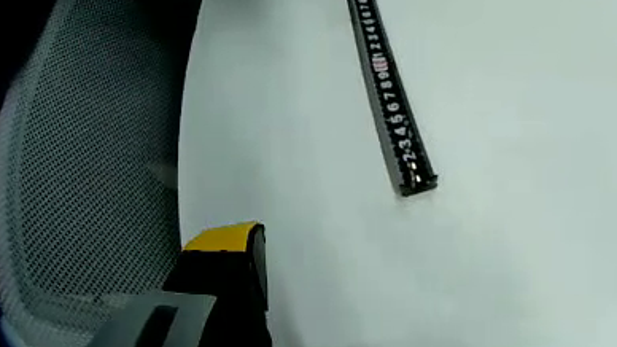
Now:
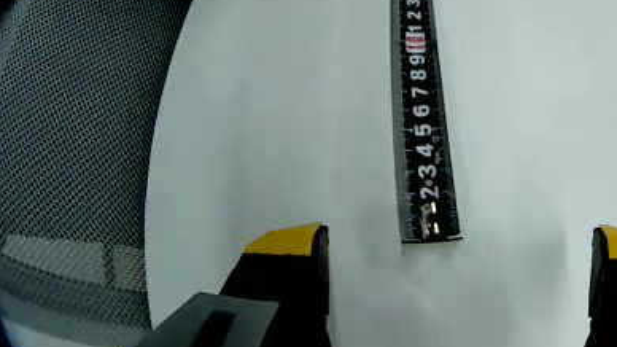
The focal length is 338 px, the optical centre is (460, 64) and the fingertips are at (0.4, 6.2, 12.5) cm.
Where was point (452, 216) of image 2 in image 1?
[427, 167]
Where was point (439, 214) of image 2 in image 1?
[419, 168]
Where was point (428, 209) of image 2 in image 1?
[411, 168]
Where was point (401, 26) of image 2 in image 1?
[368, 56]
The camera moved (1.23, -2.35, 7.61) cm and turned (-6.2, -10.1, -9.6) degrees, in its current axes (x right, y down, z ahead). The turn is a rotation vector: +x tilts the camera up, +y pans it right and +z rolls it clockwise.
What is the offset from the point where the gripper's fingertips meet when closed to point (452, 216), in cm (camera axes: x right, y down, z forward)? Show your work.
In image 1: (427, 167)
Lens distortion: small
Corrected for the turn = (427, 167) rotated by (6.2, 10.1, 9.6) degrees = (473, 126)
Shift in y = 126 - 216 = -90 px
Pixels from centre = 126 - 64 = 62 px
Depth = (focal length · move down - pixels from centre · move ahead) / shift = (338 · (-2.35) - 62 · 7.61) / (-90) = (-794.3 - 471.82) / (-90) = -1266.12 / (-90) = 14.1 cm
Right of the camera ≈ -0.4 cm
Down from the camera ≈ 6.8 cm
Offset = (right, down, depth) - fingertips = (-0.4, 6.8, 14.1) - (0.4, 6.2, 12.5) = (-0.8, 0.6, 1.6) cm
If I closed now, would that point be between the fingertips? no
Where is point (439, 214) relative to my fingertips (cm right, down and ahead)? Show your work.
In image 1: (419, 168)
Lens distortion: small
Corrected for the turn = (419, 168) rotated by (6.2, 10.1, 9.6) degrees = (466, 125)
Shift in y = 125 - 214 = -89 px
Pixels from centre = 125 - 64 = 61 px
Depth = (focal length · move down - pixels from centre · move ahead) / shift = (338 · (-2.35) - 61 · 7.61) / (-89) = (-794.3 - 464.21) / (-89) = -1258.51 / (-89) = 14.1 cm
Right of the camera ≈ -0.9 cm
Down from the camera ≈ 6.8 cm
Offset = (right, down, depth) - fingertips = (-0.9, 6.8, 14.1) - (0.4, 6.2, 12.5) = (-1.3, 0.6, 1.6) cm
If I closed now, would that point be between the fingertips? no
